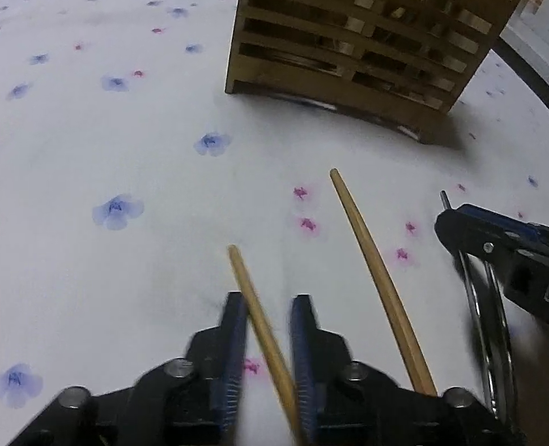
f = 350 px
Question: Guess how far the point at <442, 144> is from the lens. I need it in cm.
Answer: 22.3 cm

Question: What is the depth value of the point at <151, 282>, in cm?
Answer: 12.3 cm

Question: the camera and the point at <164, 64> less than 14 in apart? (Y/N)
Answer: Y

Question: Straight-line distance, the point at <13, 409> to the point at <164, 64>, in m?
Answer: 0.204 m

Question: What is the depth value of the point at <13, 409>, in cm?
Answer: 8.1 cm

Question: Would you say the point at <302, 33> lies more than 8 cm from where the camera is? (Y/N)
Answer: Y

